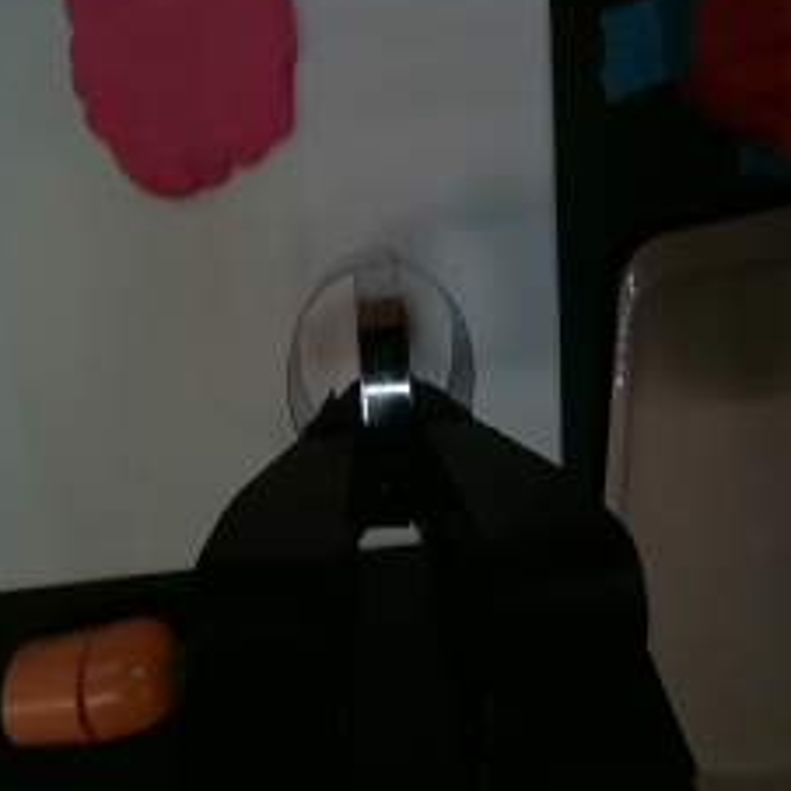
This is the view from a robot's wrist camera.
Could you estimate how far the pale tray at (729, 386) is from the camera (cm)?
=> 22.6 centimetres
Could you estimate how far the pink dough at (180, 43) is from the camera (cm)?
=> 20.3 centimetres
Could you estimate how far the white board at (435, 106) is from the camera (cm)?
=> 20.5 centimetres
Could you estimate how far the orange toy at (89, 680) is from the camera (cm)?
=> 23.8 centimetres
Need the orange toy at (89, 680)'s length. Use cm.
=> 7.8 centimetres
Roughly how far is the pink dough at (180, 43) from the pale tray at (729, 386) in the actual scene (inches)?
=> 9.6 inches
